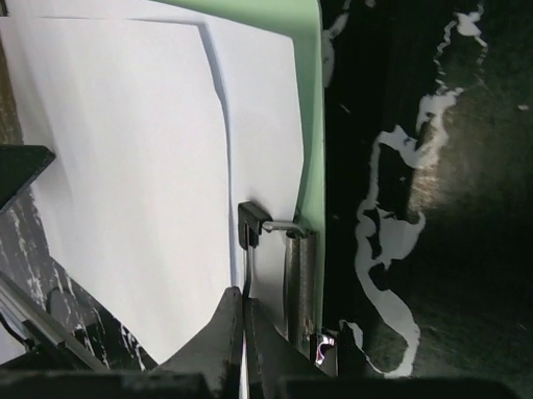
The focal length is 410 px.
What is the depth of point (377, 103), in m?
0.12
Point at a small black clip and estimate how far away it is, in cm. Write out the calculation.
Location: (252, 216)
Opposite edges: (255, 203), (255, 247)
Span in the image = 247 - 203 = 44 px
True span ≈ 1.6 cm
Depth = focal length · true span / span in the image = 410 · 1.6 / 44 = 14.9 cm
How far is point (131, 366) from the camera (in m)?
0.34
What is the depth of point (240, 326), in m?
0.11
